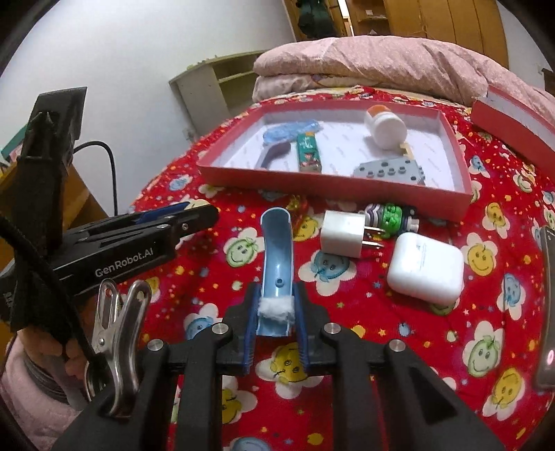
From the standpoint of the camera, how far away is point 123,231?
3.80 inches

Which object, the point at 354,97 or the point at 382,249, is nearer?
the point at 382,249

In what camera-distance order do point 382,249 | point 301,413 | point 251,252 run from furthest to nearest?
point 251,252
point 382,249
point 301,413

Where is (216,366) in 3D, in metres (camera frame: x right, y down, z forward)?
(-0.021, 0.047, 0.062)

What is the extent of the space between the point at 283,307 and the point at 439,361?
0.105 m

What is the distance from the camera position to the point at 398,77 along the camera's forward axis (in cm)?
44.6

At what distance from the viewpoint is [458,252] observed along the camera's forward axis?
0.104 metres

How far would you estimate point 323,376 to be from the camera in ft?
0.339

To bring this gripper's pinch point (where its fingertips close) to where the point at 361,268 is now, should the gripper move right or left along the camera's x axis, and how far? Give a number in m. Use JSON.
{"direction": "right", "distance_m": 0.056}

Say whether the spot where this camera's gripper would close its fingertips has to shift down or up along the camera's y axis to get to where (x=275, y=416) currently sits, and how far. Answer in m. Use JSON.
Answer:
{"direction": "down", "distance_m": 0.074}

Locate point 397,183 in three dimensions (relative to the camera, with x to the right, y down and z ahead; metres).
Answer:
(0.085, -0.036, 0.132)

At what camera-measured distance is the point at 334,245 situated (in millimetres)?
137

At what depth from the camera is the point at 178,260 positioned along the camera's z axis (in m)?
0.194

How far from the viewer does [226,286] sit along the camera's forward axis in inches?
6.34

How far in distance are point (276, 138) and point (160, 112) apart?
1.345 metres

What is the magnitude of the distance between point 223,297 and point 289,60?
0.802m

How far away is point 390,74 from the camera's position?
0.452 meters

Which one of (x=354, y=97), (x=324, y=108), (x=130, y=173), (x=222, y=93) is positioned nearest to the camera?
(x=324, y=108)

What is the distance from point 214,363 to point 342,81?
30.66 inches

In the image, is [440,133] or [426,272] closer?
[426,272]

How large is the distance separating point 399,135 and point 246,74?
1.551 metres

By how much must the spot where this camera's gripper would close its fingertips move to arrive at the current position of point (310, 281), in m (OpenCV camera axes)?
(0.022, -0.003, 0.014)

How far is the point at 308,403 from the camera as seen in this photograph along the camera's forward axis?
0.095 metres

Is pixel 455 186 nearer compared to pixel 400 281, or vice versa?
pixel 400 281

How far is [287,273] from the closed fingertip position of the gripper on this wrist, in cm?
1.7

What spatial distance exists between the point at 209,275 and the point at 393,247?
148 millimetres

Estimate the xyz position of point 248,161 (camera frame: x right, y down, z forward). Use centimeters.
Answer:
(-3.7, -9.1, 25.9)
